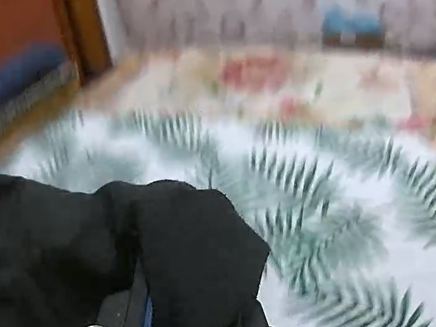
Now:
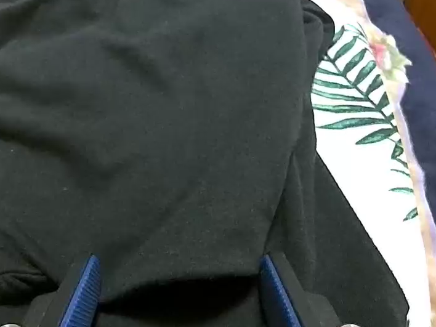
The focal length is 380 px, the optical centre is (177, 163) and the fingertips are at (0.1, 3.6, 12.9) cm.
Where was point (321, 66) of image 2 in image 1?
[409, 197]
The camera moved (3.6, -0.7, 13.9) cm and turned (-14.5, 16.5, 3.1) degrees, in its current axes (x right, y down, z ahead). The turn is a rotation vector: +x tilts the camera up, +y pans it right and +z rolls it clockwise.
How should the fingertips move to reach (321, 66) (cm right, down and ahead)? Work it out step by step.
Match in image 1: (409, 197)
Lens distortion: too large to triangulate
Depth by eye ≈ 19.4 cm
Right of the camera ≈ 7.9 cm
Down from the camera ≈ -5.4 cm
Offset = (right, down, depth) - fingertips = (7.9, -5.4, 19.4) - (0.1, 3.6, 12.9) = (7.8, -9.0, 6.5) cm
Would the fingertips close on that exact spot? no
